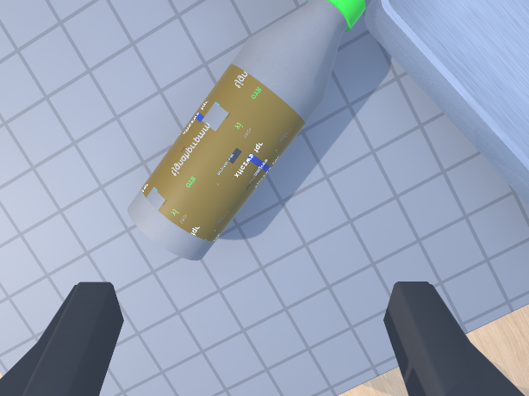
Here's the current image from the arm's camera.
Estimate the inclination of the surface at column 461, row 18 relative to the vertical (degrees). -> 90
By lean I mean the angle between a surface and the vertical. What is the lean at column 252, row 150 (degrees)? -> 63
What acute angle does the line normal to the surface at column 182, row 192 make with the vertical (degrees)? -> 8
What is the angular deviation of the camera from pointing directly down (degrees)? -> 7
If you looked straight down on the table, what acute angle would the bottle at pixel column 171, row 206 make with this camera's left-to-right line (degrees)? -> 52
